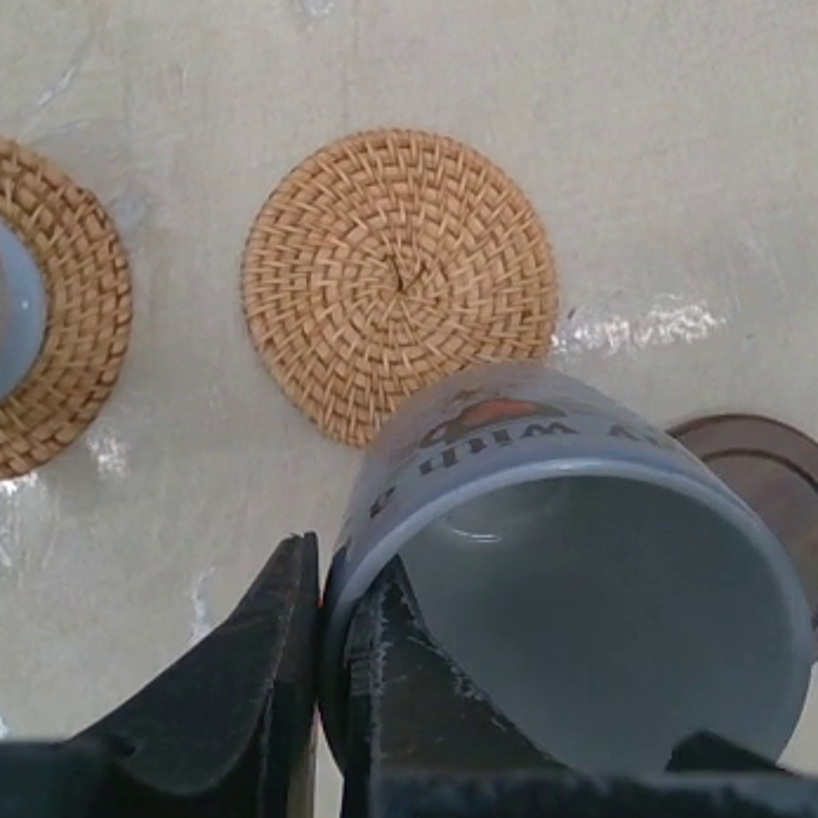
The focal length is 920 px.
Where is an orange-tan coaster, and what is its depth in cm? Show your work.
Position in the image: (397, 258)
Opposite edges: (253, 341), (528, 205)
Size in pixels = sqrt((528 - 253)^2 + (341 - 205)^2) = 307 px
Physical size ≈ 9.6 cm
Distance = focal length * physical size / size in pixels = 920 * 9.6 / 307 = 28.8 cm
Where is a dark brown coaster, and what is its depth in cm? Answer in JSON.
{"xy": [790, 482], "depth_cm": 29.7}
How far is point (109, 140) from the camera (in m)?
0.282
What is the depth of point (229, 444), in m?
0.286
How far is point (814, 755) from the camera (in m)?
0.306
